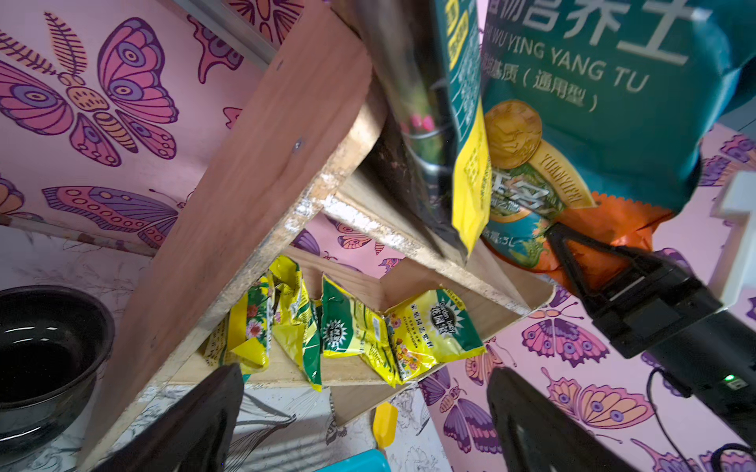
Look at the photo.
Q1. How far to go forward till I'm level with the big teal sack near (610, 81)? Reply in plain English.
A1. Along the tool axis, the big teal sack near (610, 81) sits beyond the tool tip by 4.5 inches.

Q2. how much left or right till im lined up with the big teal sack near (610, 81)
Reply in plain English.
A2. Centering the tool tip on the big teal sack near (610, 81) calls for a sideways translation of 5.7 inches to the right.

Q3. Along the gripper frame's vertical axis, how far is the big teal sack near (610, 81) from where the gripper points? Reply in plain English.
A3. The up/down move of the end effector in its own frame that lines it up with the big teal sack near (610, 81) is 3.6 inches up.

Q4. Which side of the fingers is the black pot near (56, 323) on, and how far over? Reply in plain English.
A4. The horizontal offset in the image from the tool tip to the black pot near (56, 323) is 11.1 inches to the left.

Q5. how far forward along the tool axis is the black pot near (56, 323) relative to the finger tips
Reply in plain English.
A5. Moving straight along its axis, the tool tip reaches the level of the black pot near (56, 323) after 4.6 inches.

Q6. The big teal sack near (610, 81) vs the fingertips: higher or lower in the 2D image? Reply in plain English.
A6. In the 2D image, the big teal sack near (610, 81) appears higher than the fingertips.

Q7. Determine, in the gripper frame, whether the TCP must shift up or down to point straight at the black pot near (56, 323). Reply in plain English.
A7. In the gripper frame, pointing straight at the black pot near (56, 323) requires the gripper to move down.

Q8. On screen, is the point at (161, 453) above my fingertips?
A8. No.

